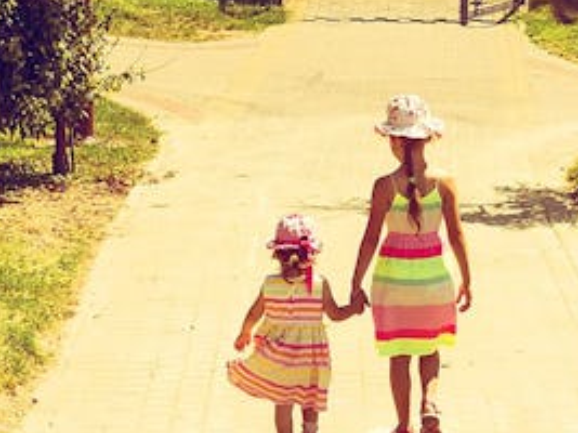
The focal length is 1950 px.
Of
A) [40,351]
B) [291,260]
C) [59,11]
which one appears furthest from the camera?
[59,11]

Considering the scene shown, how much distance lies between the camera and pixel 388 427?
1162 cm

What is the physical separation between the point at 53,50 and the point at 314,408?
26.2ft

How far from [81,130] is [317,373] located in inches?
381

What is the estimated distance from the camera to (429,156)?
2040 cm

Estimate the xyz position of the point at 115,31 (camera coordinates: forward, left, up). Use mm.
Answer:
(26690, 2357, 2519)

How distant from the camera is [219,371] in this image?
1282cm

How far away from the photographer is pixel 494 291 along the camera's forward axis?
14791 mm

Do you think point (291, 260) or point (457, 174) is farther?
point (457, 174)

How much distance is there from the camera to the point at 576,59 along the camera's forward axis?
25178mm

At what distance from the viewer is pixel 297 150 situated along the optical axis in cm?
2017

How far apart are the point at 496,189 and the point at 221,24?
9384 mm

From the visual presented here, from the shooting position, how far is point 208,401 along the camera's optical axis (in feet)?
40.0

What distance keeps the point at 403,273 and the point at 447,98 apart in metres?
12.0

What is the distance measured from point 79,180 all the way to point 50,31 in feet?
4.63

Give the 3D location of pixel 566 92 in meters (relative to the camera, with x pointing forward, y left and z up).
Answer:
(23.40, -3.32, 1.49)

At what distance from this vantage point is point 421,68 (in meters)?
24.6

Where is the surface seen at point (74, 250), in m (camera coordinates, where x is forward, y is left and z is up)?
(15.79, 1.73, -0.27)

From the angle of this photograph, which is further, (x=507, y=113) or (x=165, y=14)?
(x=165, y=14)

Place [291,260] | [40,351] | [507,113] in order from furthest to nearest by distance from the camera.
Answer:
[507,113] → [40,351] → [291,260]

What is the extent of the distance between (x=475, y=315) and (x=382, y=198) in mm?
3407

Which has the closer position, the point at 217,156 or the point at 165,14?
the point at 217,156

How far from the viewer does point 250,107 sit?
73.5ft
